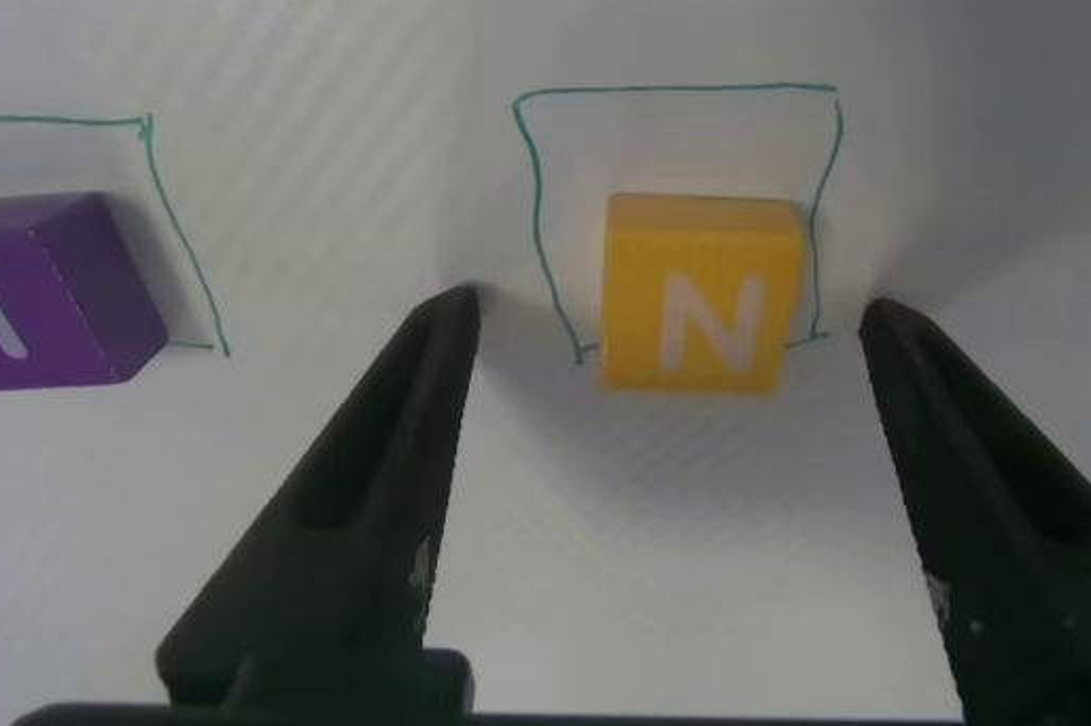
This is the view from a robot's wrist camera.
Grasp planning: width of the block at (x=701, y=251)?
3 cm.

